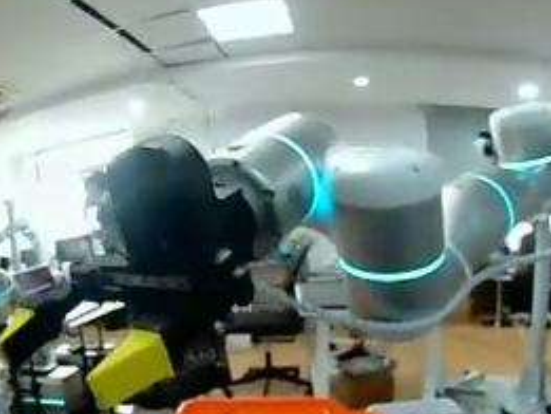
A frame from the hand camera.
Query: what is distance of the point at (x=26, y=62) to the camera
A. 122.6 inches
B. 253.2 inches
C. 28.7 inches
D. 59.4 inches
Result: A
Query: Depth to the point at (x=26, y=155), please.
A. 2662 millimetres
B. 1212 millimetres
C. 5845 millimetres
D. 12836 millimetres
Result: C
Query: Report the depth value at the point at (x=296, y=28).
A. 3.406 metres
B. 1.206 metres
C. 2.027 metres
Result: A
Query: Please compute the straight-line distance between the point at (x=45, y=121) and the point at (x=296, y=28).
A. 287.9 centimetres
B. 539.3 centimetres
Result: A
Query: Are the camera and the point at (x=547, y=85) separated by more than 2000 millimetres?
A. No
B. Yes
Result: B
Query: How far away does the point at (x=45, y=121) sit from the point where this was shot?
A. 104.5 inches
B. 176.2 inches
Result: B
